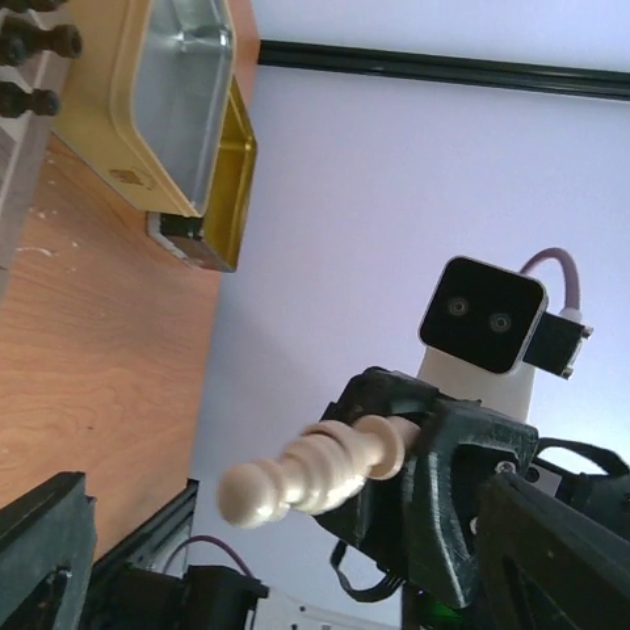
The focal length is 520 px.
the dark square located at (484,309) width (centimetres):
4
